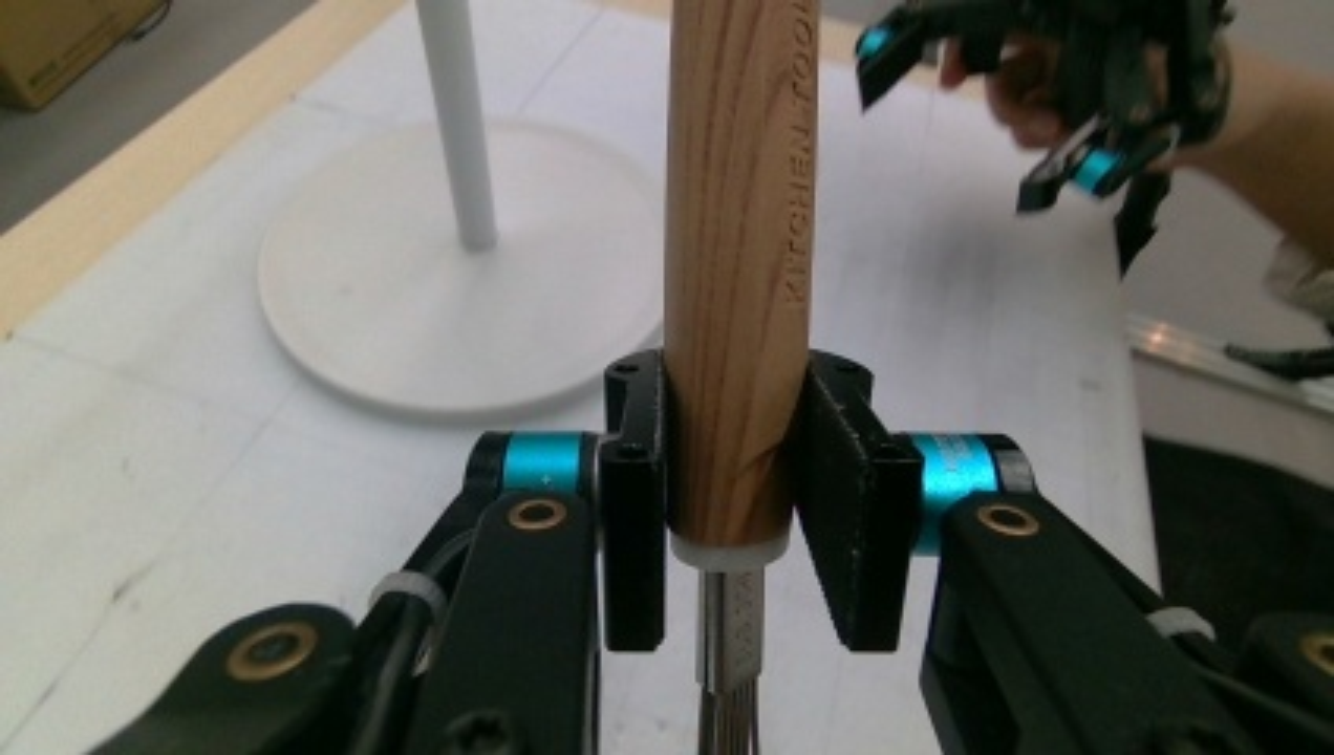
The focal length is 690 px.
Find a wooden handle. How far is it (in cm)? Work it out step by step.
Location: (744, 39)
Opposite edges: (669, 271), (810, 274)
Span in pixels = √((810 − 669)² + (274 − 271)²) = 141 px
True span ≈ 1.7 cm
Distance from the camera = focal length × true span / span in pixels = 690 × 1.7 / 141 = 8.3 cm
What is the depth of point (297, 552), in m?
0.252
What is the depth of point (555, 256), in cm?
33.8
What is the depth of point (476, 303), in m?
0.316
